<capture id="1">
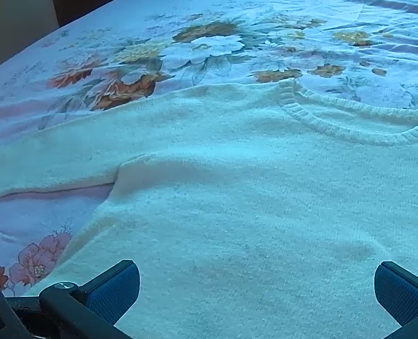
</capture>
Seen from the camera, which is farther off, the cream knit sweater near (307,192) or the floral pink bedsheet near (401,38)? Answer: The floral pink bedsheet
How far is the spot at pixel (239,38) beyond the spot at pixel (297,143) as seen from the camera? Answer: 26.1 cm
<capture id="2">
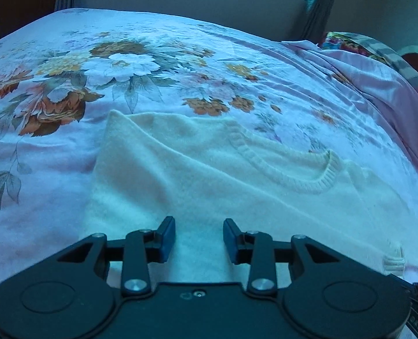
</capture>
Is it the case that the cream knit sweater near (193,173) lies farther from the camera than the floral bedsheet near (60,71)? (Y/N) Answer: N
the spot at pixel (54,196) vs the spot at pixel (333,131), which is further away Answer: The spot at pixel (333,131)
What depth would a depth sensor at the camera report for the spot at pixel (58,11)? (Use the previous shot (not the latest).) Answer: 234.7 cm
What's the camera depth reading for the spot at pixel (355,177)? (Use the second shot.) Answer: 27.6 cm
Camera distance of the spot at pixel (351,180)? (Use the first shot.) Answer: 26.3 cm
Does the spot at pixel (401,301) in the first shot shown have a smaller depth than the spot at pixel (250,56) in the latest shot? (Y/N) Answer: Y
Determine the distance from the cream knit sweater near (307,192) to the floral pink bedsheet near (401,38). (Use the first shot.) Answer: 41.6 cm
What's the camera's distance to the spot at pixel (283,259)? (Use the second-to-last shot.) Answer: 21.7 cm
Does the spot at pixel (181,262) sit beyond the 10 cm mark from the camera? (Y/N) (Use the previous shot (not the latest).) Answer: Y
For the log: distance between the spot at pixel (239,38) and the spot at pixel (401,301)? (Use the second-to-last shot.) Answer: 54.4 cm
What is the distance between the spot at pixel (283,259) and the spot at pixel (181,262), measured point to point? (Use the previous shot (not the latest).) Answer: 6.5 cm
